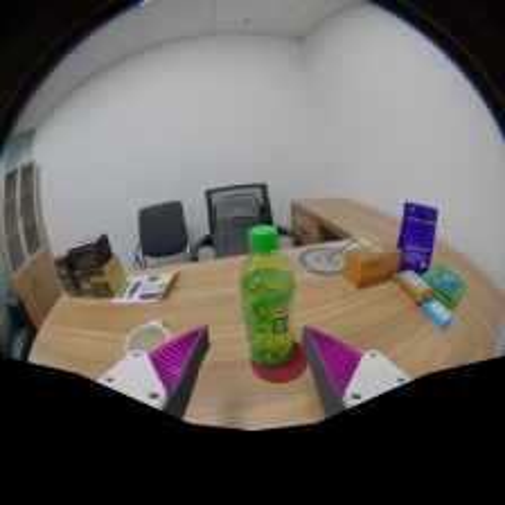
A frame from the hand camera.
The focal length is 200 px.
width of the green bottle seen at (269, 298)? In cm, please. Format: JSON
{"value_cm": 5.2}

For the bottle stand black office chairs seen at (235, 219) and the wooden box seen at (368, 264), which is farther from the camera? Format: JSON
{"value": "bottle stand black office chairs"}

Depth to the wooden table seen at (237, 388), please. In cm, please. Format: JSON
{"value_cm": 22.5}

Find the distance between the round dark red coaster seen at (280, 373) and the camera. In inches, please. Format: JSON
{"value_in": 9.6}

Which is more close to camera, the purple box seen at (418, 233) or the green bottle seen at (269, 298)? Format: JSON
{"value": "green bottle"}

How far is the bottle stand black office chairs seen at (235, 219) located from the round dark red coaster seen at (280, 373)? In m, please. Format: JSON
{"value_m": 0.993}

